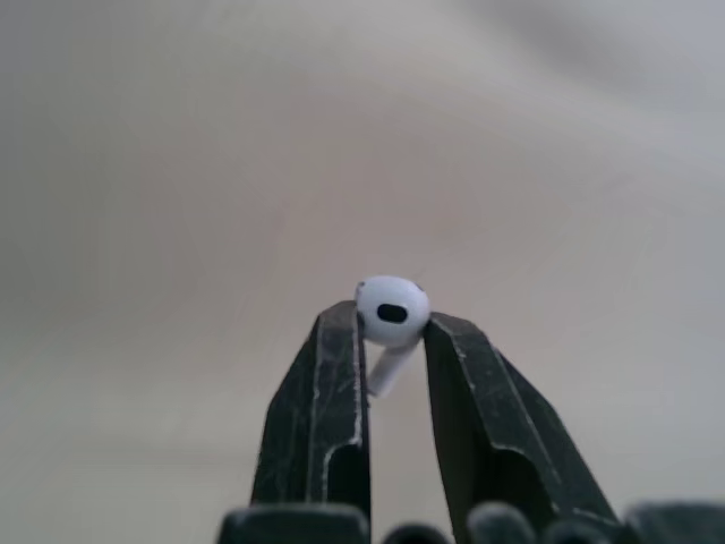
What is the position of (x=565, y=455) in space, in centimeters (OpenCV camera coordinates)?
(2.7, 2.5, 6.0)

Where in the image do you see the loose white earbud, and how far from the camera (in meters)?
[392, 306], 0.092 meters

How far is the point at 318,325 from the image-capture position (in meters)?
0.082

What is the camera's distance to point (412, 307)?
9.2 centimetres

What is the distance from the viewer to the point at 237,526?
0.153ft

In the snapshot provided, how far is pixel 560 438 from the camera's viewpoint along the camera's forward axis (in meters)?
0.062

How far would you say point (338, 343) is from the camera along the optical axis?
0.075 meters

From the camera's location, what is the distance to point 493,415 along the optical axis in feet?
0.204

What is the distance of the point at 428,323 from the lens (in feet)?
0.312

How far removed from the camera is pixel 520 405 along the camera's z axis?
0.065 m

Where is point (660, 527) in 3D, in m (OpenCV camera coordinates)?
(0.030, 0.026, 0.045)
